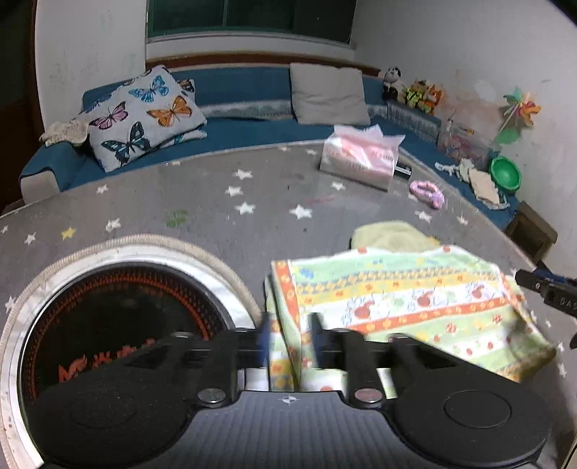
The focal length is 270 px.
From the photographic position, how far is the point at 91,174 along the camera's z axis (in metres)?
0.940

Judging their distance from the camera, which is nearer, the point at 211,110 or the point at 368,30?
the point at 211,110

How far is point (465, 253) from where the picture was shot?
0.270 m

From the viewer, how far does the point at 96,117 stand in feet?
3.123

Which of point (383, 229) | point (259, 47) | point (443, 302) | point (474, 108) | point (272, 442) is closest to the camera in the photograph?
point (272, 442)

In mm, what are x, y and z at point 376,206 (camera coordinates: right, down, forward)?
(124, -70, 374)

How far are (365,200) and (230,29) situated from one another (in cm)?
235.5

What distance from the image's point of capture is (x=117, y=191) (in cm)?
34.1

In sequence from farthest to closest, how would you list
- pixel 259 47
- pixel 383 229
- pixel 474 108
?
pixel 259 47 → pixel 474 108 → pixel 383 229

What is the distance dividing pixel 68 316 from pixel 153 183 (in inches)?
9.32

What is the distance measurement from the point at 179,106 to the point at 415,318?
1418mm

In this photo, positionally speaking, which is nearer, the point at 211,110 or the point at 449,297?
the point at 449,297

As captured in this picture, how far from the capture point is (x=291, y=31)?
1908mm

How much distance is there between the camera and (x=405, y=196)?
40.9 centimetres

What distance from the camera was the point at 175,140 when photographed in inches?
46.28

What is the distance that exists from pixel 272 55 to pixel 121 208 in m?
2.024

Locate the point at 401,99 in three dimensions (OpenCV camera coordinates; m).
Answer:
(0.914, -1.274, 1.819)

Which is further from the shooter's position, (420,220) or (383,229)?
(420,220)

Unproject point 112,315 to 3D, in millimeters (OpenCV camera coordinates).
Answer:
(-167, 57, 207)

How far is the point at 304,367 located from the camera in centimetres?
17.7

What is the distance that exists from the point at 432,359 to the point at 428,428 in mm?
38

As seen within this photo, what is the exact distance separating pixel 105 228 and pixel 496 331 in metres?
0.466

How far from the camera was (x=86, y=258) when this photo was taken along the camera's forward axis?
0.243 m
